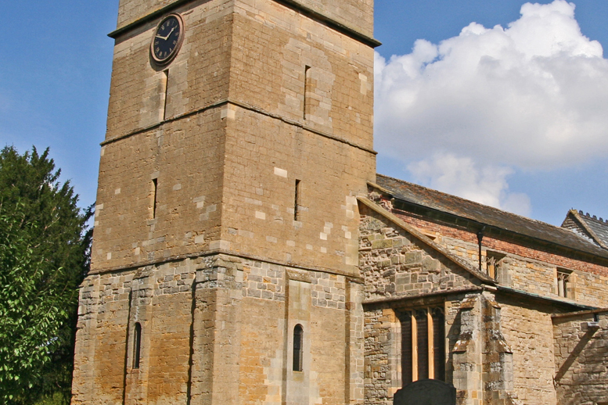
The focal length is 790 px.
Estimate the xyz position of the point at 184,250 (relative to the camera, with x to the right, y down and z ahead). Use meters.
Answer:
(-3.25, 1.30, 22.44)

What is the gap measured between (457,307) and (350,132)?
24.1 ft

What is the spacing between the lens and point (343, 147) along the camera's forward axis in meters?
25.5

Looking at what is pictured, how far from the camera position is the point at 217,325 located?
68.2ft

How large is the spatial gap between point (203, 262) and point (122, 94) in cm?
767

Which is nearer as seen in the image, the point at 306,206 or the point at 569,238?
the point at 306,206

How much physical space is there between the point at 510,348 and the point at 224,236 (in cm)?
858

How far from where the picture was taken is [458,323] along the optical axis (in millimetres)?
21142

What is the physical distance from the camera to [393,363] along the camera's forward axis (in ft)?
75.7

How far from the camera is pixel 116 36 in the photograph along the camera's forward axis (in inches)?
1070

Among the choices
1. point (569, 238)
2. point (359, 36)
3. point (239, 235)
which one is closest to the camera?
point (239, 235)

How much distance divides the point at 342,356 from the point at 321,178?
5397mm

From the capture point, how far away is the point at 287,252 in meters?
23.0

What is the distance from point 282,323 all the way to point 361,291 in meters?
3.24

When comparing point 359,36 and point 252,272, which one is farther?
point 359,36

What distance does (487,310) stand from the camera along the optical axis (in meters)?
21.1

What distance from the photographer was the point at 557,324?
80.0 ft

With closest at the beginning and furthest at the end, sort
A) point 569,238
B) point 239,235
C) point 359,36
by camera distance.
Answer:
point 239,235, point 359,36, point 569,238

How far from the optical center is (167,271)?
892 inches

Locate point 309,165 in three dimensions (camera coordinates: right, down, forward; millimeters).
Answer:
(194, -1154, 24324)

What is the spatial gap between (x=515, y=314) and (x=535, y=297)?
0.99 meters

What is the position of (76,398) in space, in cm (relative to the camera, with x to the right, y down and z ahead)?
(-656, 568, 2443)

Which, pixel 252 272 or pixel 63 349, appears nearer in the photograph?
pixel 252 272
